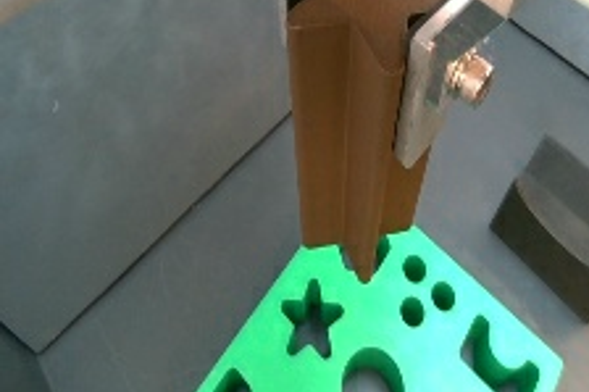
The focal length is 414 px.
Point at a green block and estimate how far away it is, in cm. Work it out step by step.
Location: (274, 340)
Edge pixels: (219, 361), (561, 361)
Apparent size = 561 − 219 = 342 px
Real size ≈ 29.6 cm
Depth = focal length × real size / apparent size = 414 × 29.6 / 342 = 35.8 cm
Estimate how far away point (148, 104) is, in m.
0.433
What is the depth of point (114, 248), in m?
0.428
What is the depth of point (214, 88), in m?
0.470
